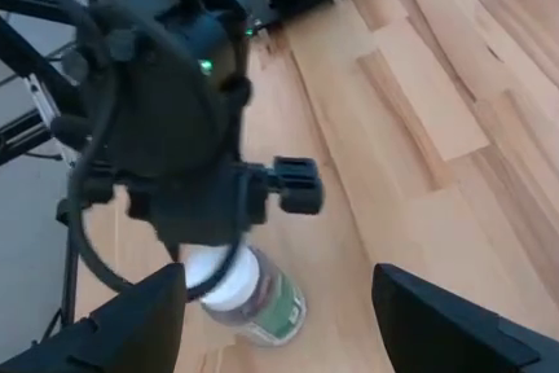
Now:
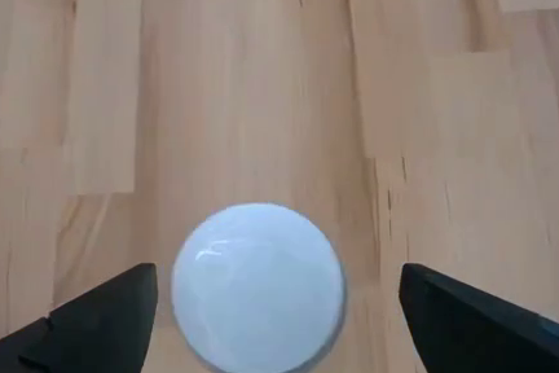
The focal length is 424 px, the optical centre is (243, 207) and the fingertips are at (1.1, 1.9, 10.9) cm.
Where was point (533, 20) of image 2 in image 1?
[468, 159]
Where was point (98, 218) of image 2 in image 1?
[217, 366]
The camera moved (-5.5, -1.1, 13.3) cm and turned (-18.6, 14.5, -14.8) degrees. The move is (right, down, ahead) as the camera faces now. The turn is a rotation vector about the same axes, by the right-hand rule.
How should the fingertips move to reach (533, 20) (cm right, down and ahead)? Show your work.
In image 1: (468, 159)
Lens distortion: small
With the camera's turn undone = (468, 159) rotated by (18.6, -14.5, 14.8) degrees = (377, 69)
Disparity in x = 377 − 533 = -156 px
Pixels from centre = 377 − 243 = 134 px
Depth = (focal length × move right − pixels from centre × move ahead) ÷ disparity = (424 × (-5.5) − 134 × 13.3) ÷ (-156) = (-2332 − 1782.2) ÷ (-156) = -4114.2 ÷ (-156) = 26.4 cm
Right of the camera ≈ 18.4 cm
Down from the camera ≈ -11.8 cm
Offset = (right, down, depth) − fingertips = (18.4, -11.8, 26.4) − (1.1, 1.9, 10.9) = (17.3, -13.7, 15.5) cm
Would the fingertips close on that exact spot? no
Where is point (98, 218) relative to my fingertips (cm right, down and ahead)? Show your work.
In image 1: (217, 366)
Lens distortion: small, but the parallax is too slight for a reliable depth
Depth by eye ≈ 25.1 cm
Right of the camera = (x − centre x) × depth ÷ focal length = (98 − 243) × 25.1 ÷ 424 = -8.6 cm
Down from the camera = (y − centre y) × depth ÷ focal length = (218 − 207) × 25.1 ÷ 424 = 0.7 cm
Offset = (right, down, depth) − fingertips = (-8.6, 0.7, 25.1) − (1.1, 1.9, 10.9) = (-9.7, -1.2, 14.2) cm
Would the fingertips close on that exact spot? no
